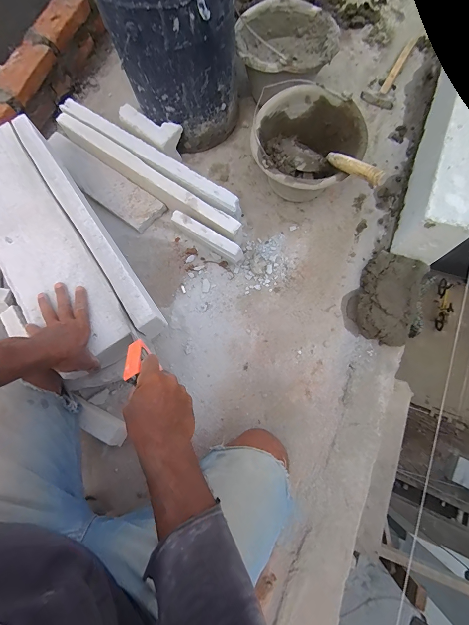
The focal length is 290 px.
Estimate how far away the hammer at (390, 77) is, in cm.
87.6
